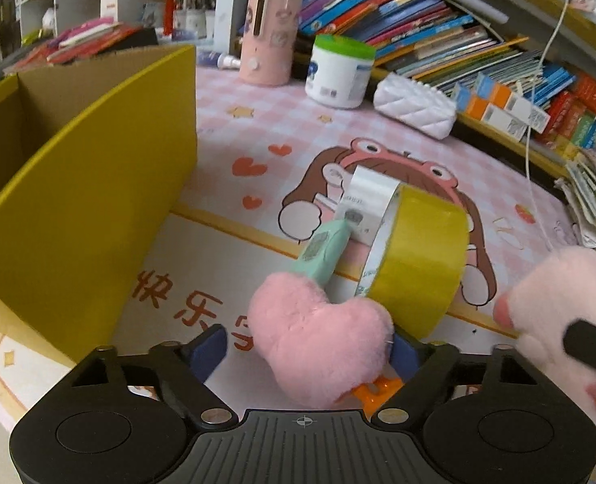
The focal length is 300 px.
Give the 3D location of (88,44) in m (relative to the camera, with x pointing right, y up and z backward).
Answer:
(-0.466, 0.445, -0.437)

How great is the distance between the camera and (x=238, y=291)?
197 mm

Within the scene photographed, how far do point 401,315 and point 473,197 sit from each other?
0.27m

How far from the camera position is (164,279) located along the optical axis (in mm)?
193

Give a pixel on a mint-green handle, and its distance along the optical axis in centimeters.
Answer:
[325,251], 20.0 centimeters

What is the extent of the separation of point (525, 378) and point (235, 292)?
0.564ft

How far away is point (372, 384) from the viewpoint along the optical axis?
4.91 inches

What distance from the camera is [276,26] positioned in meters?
0.37

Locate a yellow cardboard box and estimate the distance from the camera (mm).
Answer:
[83,187], 114 mm

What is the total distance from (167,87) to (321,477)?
8.65 inches

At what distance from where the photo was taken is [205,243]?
220 millimetres

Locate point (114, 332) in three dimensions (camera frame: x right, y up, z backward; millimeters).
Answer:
(-118, -56, -161)

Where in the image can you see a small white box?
[363, 203]

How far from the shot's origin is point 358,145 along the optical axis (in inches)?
13.94

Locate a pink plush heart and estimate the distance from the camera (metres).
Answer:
[319, 340], 0.132 metres

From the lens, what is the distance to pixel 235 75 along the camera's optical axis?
469 millimetres

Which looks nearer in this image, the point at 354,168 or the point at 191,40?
the point at 354,168

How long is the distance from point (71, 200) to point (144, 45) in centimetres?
66.9

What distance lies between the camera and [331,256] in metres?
0.20

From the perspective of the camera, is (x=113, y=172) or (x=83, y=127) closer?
(x=83, y=127)

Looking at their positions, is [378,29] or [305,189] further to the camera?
[378,29]
